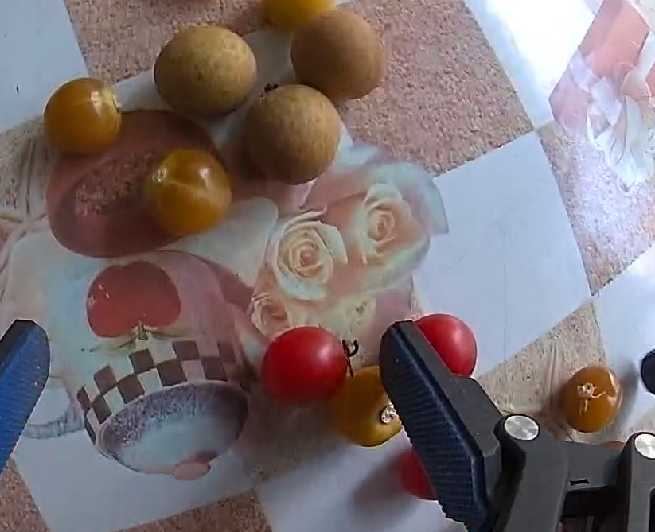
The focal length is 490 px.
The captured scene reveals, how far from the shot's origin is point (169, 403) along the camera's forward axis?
5.17 inches

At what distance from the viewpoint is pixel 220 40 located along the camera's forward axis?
0.114 m

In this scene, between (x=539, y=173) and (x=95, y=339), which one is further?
(x=539, y=173)

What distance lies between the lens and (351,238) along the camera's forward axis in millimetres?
144

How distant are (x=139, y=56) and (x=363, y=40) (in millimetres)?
68

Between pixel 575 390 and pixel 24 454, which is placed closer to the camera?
pixel 24 454

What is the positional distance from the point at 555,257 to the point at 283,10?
0.121 meters

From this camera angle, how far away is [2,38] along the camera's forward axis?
12.0 cm

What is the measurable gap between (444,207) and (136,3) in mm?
117

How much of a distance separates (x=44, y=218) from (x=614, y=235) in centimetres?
19.9

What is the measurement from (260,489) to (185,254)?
0.243 feet

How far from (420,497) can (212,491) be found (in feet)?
0.204

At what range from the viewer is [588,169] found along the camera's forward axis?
0.545 feet

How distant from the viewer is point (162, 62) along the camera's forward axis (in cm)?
11.4

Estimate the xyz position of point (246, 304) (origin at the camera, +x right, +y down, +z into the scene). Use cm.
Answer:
(-2.2, 1.1, 13.6)

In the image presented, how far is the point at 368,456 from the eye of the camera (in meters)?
0.144

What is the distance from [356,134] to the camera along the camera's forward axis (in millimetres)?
145

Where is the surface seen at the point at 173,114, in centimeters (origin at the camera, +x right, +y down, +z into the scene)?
(-4.4, -4.4, 13.3)

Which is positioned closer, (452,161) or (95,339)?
(95,339)

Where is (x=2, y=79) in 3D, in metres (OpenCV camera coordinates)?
(-0.099, -0.057, 0.120)

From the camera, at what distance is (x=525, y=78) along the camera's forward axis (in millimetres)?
161
